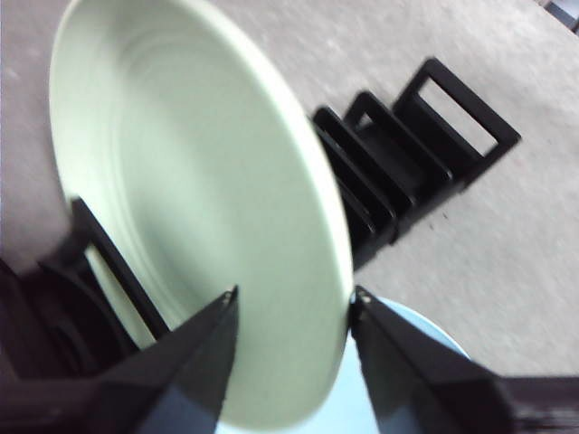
Question: Can you tell how far the spot at pixel column 55, row 50 is from the camera?
Answer: approx. 8.4 inches

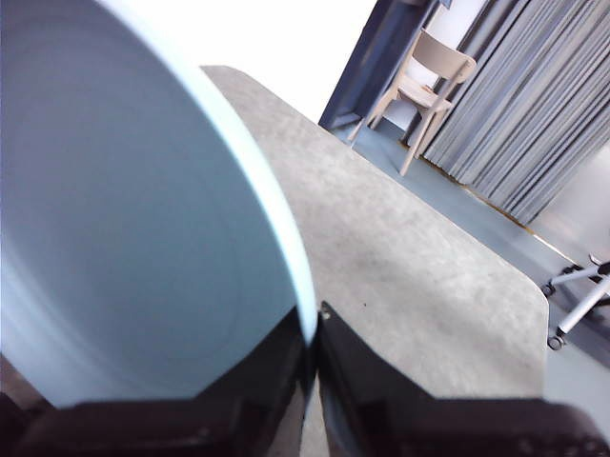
Question: Can you tell how far the spot at pixel column 495, row 403 is from the camera?
Answer: approx. 2.3 inches

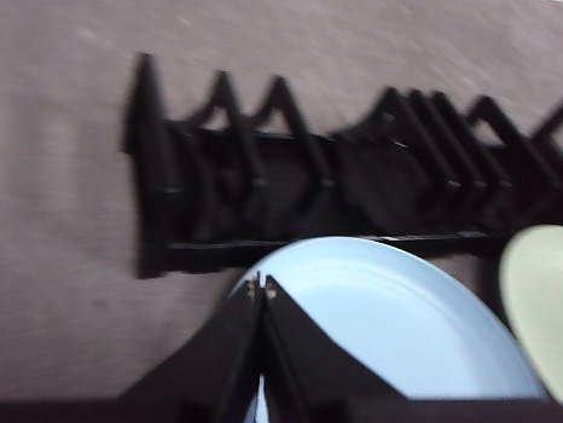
Question: Can you tell how far the spot at pixel column 255, row 354 is from the camera?
Answer: approx. 4.4 inches

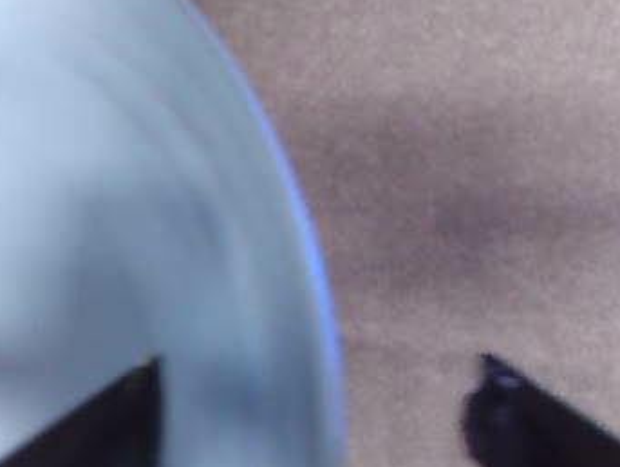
Question: Can you tell how far the spot at pixel column 400, row 225 is from the camera?
Answer: approx. 10.9 inches

